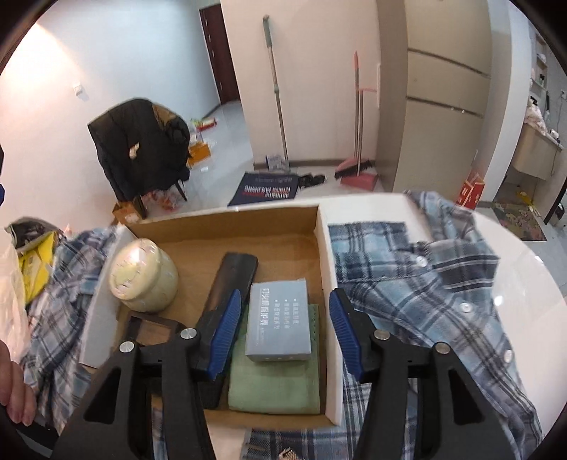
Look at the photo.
extra camera distance pixel (125, 210) compared to pixel (164, 273)	1237 mm
sensor-to-pixel (285, 177) distance	1550 mm
pixel (328, 328) z-depth	157 mm
camera-to-pixel (417, 182) distance	1097 mm
